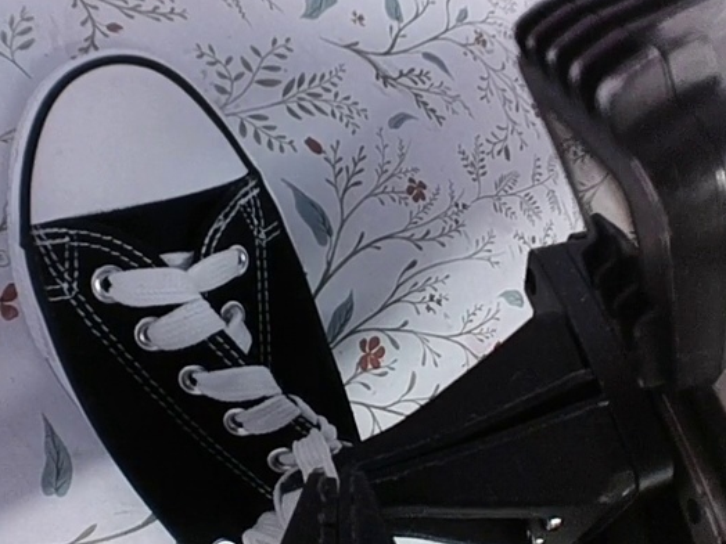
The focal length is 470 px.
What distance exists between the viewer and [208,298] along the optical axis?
129 millimetres

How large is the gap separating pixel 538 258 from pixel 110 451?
0.413ft

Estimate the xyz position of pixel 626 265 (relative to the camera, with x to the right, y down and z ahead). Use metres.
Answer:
(0.036, -0.001, 0.058)

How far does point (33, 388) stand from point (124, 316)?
4.9 centimetres

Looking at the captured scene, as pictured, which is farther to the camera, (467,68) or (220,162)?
(467,68)

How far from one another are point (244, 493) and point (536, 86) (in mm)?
127

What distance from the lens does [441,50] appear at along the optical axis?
27.8 cm

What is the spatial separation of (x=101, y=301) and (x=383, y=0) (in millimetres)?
239

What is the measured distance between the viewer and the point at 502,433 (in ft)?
0.302

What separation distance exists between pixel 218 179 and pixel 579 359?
4.25 inches

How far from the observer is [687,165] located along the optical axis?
0.031 metres

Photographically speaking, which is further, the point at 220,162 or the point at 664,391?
the point at 220,162

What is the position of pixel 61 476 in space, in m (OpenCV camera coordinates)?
(-0.094, 0.066, 0.119)

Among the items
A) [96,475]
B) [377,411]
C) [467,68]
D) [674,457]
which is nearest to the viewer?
[674,457]

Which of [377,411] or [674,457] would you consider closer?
[674,457]

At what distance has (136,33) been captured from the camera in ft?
0.511

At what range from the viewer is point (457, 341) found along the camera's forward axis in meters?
0.240

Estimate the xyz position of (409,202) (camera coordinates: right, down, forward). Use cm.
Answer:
(2.3, -3.4, 23.4)

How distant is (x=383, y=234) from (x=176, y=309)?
0.123 metres

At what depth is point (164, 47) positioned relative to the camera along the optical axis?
0.163 metres

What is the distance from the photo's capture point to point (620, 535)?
93 millimetres

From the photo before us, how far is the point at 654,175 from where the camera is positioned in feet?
0.110

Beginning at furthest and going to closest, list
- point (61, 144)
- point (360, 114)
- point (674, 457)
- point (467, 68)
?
point (467, 68) > point (360, 114) > point (61, 144) > point (674, 457)
